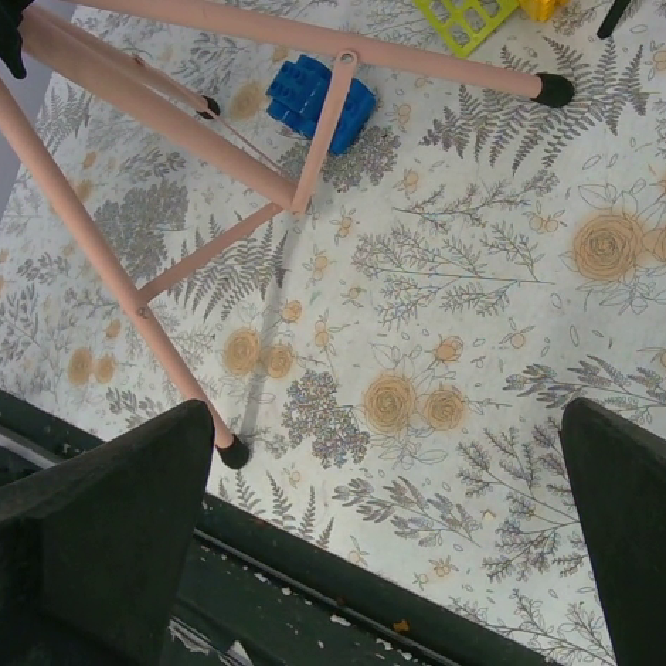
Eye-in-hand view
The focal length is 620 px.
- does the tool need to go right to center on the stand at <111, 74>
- Nope
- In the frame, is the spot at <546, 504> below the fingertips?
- Yep
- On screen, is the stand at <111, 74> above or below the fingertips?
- Above
